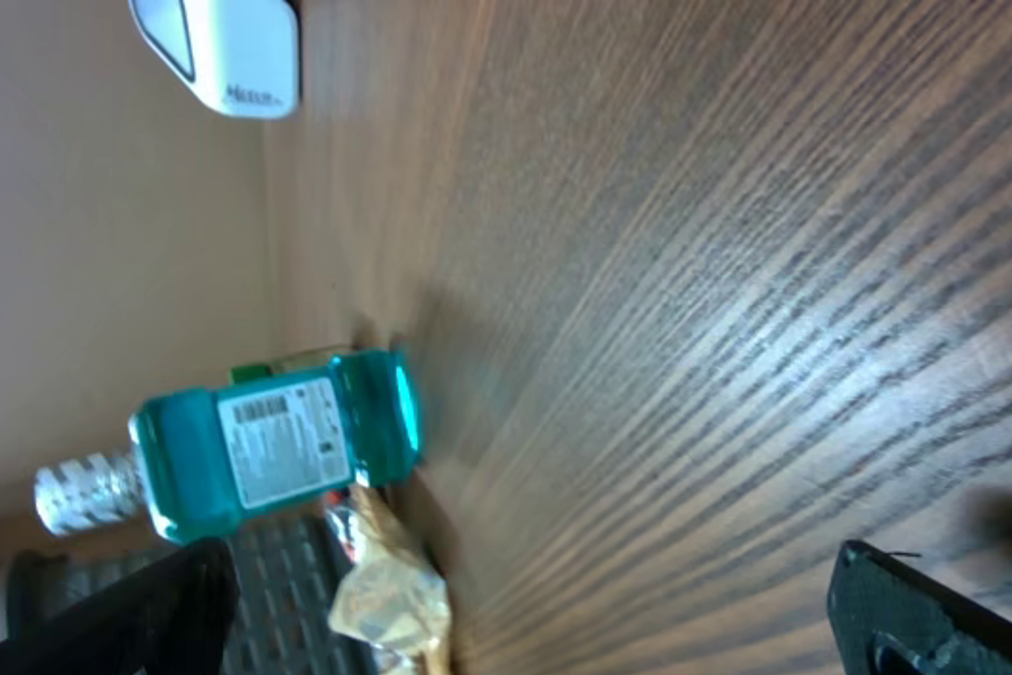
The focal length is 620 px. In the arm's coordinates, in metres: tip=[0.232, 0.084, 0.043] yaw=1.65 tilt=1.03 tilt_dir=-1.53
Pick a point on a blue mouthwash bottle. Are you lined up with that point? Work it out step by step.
Blue mouthwash bottle: at (244, 447)
Going straight down, the gripper lands at: (783, 461)
Offset right in the image ≈ -0.238 m
Offset up in the image ≈ -0.100 m, ignoring height (the point only appears above the landing spot because of the viewpoint)
Image right, in the arm's axes = (cos(yaw), sin(yaw)) = (cos(1.65), sin(1.65)) = (-0.079, 0.997)
Image up, in the arm's axes = (-sin(yaw), cos(yaw)) = (-0.997, -0.079)
Move = offset right × image right + offset up × image up = -0.238 × (-0.079, 0.997) + (-0.100) × (-0.997, -0.079) = (0.119, -0.229) m
Target = tip + move = (0.232, 0.084) + (0.119, -0.229) = (0.351, -0.145) m
Distance to move = √(0.119² + (-0.229)²) = 0.258 m
Lined up (within 0.02 m)? 0.258 ≥ 0.02, so no
